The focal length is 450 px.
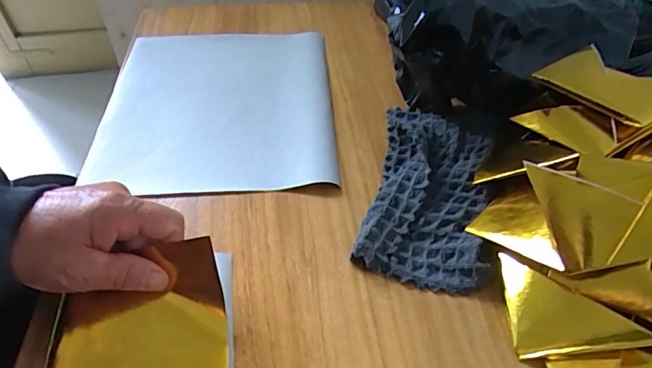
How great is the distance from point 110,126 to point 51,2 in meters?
0.91

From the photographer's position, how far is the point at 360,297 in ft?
1.00

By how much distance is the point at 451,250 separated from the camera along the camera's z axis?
0.32 meters

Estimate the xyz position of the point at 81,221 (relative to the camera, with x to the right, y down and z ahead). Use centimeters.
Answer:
(-14.0, 2.2, 25.9)

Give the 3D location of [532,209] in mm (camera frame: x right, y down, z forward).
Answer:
(143, 18, 314)

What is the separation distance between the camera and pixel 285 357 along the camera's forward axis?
0.28 m

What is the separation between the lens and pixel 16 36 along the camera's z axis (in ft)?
3.75

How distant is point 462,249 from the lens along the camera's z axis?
1.034ft

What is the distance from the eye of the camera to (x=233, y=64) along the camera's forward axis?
498 mm

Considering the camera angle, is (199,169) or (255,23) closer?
(199,169)

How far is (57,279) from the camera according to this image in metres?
0.26

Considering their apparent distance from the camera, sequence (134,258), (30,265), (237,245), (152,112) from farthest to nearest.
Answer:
(152,112)
(237,245)
(134,258)
(30,265)

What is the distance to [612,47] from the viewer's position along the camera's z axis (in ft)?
1.33

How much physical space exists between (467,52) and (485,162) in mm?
97

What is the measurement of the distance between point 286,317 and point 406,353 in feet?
0.26

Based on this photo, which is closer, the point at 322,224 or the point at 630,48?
the point at 322,224

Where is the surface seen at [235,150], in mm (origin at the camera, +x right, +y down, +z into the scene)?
(-82, -30, 409)

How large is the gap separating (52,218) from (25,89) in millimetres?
1130

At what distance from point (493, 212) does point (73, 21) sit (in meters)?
1.16

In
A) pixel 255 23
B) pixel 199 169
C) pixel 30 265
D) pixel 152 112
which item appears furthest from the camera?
pixel 255 23

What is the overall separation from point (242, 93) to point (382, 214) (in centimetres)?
21.4

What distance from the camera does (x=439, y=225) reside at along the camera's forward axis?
0.33 metres

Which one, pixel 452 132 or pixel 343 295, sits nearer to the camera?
pixel 343 295
